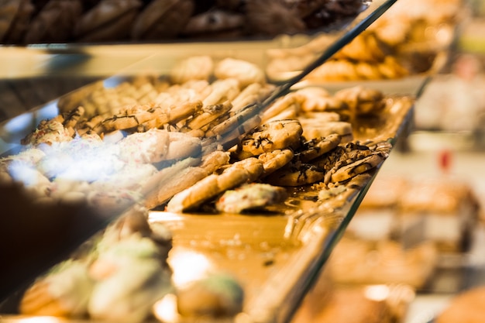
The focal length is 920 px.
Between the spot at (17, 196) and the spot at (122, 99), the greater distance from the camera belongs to the spot at (122, 99).
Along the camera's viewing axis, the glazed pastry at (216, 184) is 691 mm out.
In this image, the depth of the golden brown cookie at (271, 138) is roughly 790 mm.
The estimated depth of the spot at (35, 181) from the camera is 561 mm.
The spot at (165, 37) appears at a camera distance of 778 mm.
